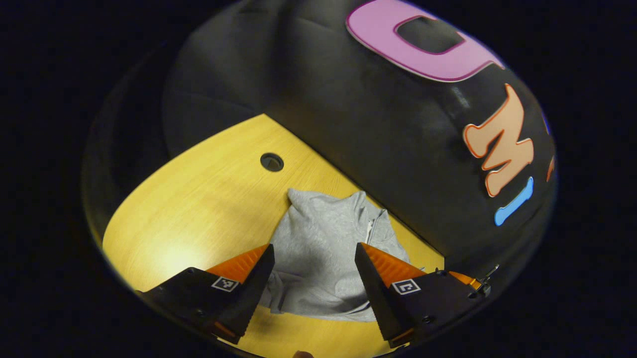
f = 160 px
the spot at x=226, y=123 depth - 38.9 centimeters.
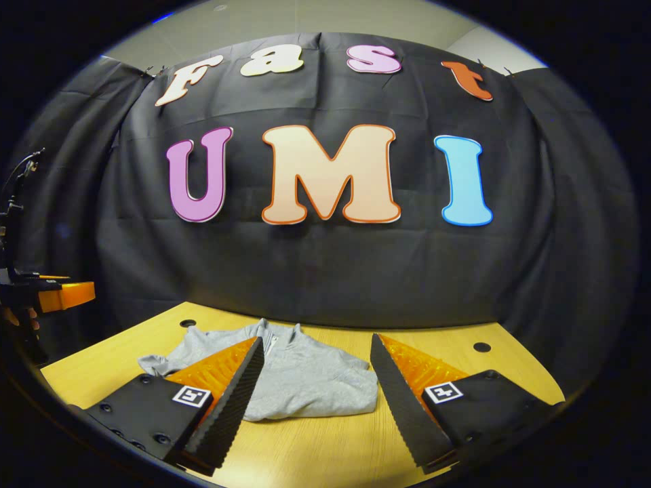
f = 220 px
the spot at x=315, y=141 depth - 54.1 centimeters.
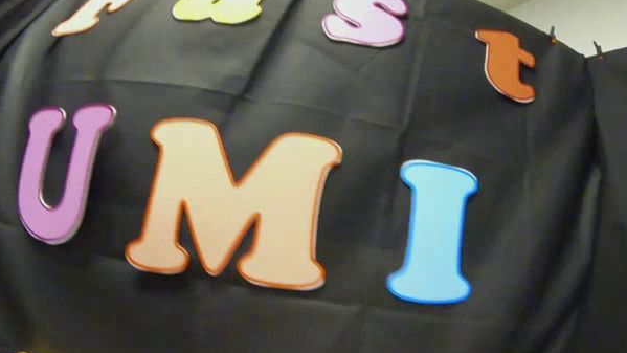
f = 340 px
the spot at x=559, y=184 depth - 66.5 centimeters.
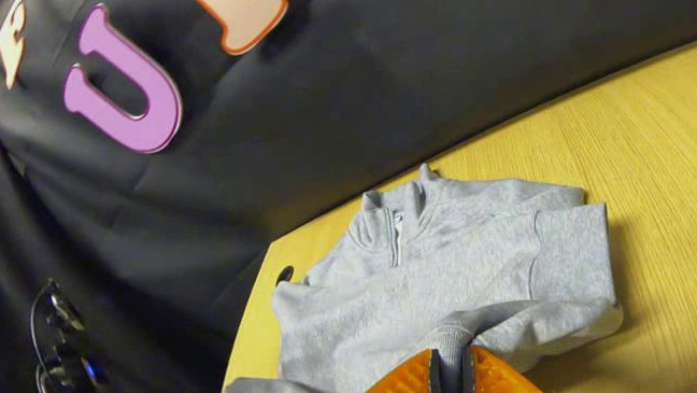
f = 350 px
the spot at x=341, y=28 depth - 41.1 centimeters.
